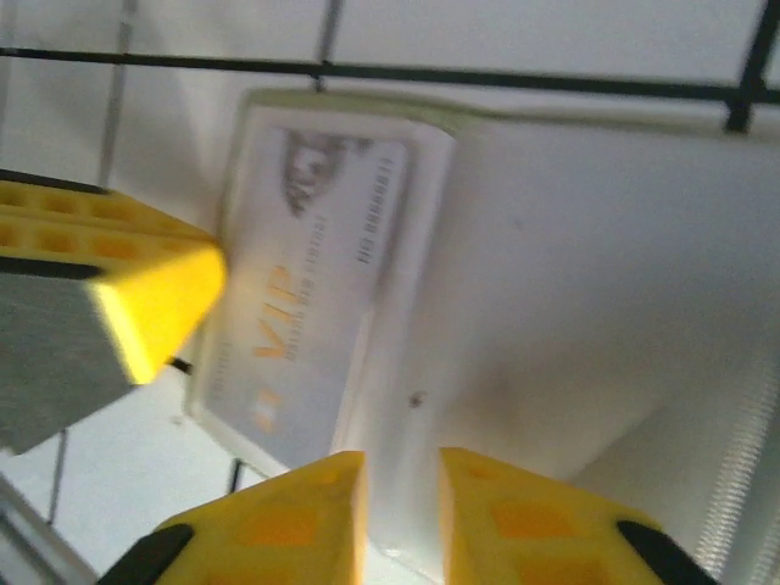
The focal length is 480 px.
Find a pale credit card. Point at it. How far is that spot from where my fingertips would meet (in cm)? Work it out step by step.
Where the fingertips would meet: at (400, 475), depth ~ 9.3 cm
Pale credit card: at (318, 198), depth ~ 12.2 cm
Ahead = object depth - fingertip depth = 12.2 - 9.3 = 2.9 cm
Right of the fingertips ~ -2.0 cm
Down from the fingertips ~ -6.0 cm
Distance = sqrt(ahead**2 + right**2 + down**2) = sqrt(2.9**2 + (-2.0)**2 + (-6.0)**2) = 7.0 cm
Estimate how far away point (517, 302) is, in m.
0.097
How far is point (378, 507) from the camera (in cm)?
11.3
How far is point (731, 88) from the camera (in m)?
0.086
